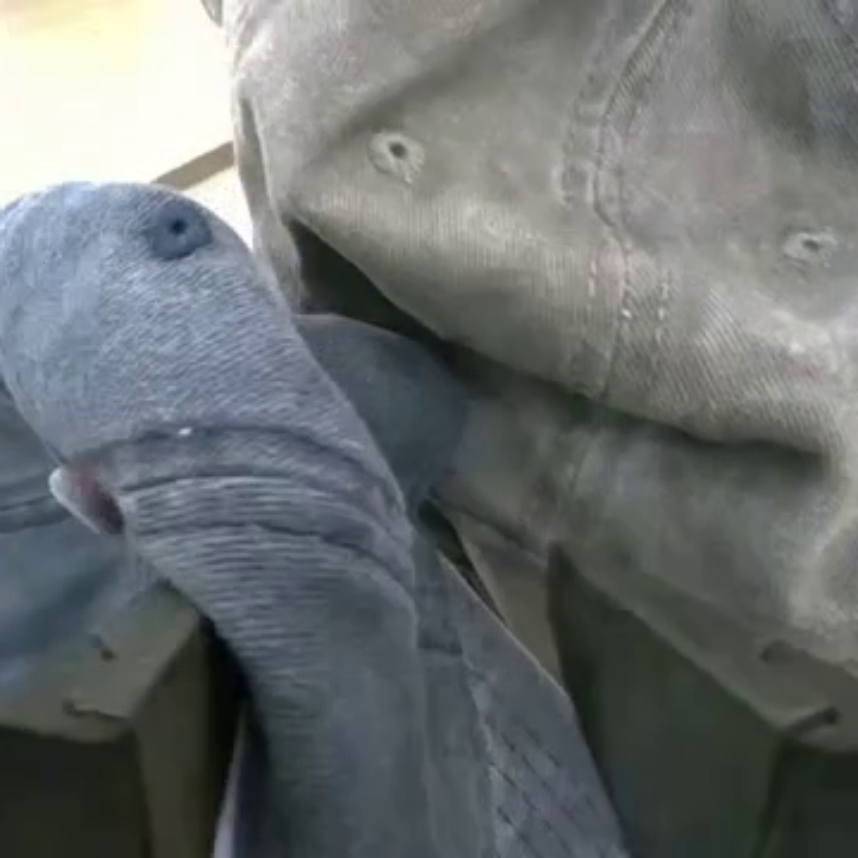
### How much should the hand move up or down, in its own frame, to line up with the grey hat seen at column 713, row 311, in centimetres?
3.4 cm up.

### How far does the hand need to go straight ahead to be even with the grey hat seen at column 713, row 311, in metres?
0.013 m.

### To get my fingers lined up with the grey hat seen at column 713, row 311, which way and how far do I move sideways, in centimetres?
4.4 cm to the right.

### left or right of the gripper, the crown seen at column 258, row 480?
Left.

